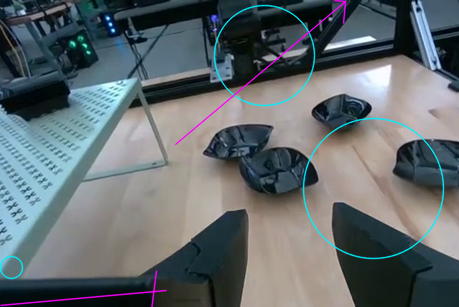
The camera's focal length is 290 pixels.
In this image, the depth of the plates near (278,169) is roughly 358 millimeters.
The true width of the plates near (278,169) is 83 millimeters.
